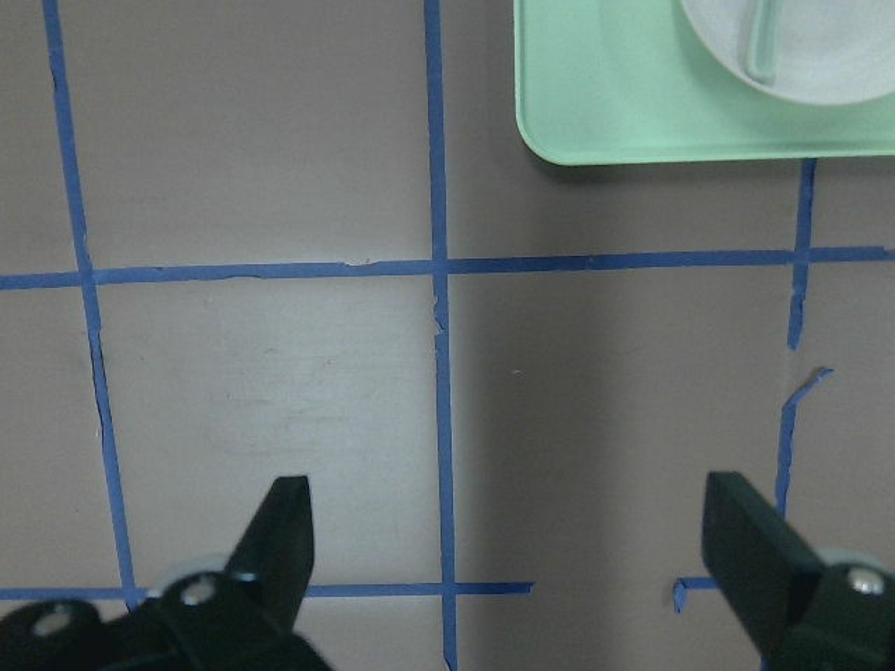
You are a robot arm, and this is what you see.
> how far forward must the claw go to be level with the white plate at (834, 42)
0.293 meters.
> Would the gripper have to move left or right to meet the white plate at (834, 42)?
Right.
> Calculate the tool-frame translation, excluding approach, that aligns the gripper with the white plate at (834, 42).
0.217 meters right; 0.166 meters up.
